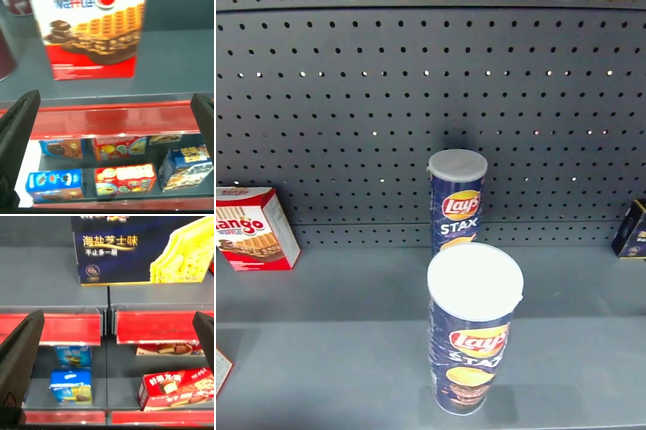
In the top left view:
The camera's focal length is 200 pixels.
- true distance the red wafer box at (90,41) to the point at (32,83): 8.8 centimeters
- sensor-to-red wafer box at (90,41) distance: 19.9 centimeters
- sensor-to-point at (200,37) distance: 28.7 centimeters
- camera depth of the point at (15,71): 24.5 centimeters
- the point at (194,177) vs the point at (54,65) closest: the point at (54,65)
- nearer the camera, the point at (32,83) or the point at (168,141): the point at (32,83)
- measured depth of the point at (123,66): 22.3 centimeters
